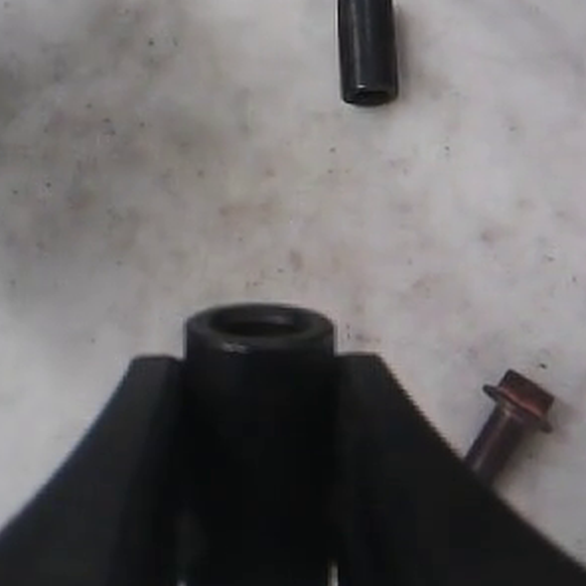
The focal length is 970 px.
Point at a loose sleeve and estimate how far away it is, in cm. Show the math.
Location: (372, 46)
Edges: (337, 48), (395, 45)
Size in pixels = √((395 - 337)² + (48 - 45)²) = 58 px
Actual size ≈ 1.8 cm
Depth = focal length · actual size / size in pixels = 970 · 1.8 / 58 = 30.1 cm
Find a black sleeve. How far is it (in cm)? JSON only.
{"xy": [259, 485], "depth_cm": 10.6}
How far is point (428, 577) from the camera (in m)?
0.072
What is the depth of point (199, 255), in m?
0.307
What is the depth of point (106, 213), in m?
0.318
